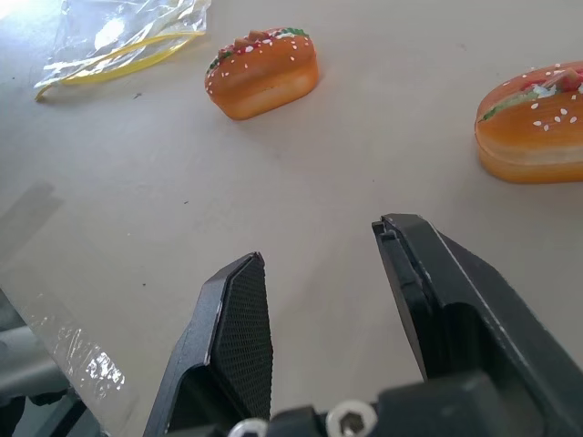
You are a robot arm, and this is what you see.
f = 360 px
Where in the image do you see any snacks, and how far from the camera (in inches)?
<262, 74>, 8.6 in
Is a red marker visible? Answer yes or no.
no
